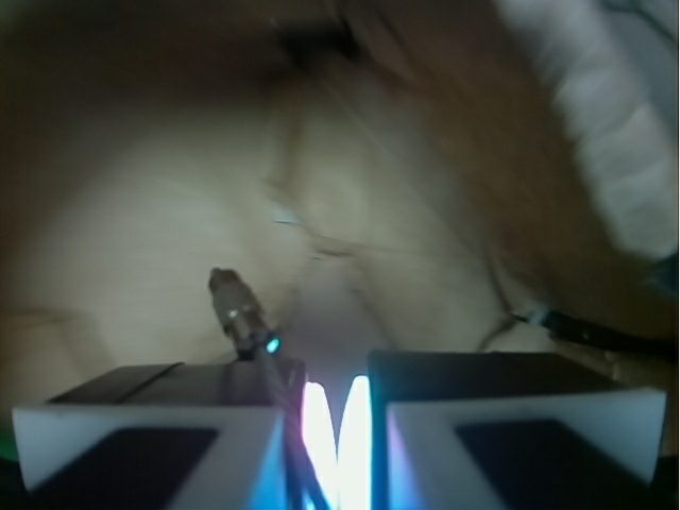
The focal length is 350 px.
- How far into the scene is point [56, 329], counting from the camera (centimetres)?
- 13.2 centimetres
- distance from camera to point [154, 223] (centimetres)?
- 14.4 centimetres
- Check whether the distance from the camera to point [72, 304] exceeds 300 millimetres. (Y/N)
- N
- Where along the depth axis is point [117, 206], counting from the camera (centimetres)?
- 14.0 centimetres
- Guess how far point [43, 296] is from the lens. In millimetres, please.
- 131 millimetres
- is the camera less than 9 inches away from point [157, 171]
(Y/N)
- Y
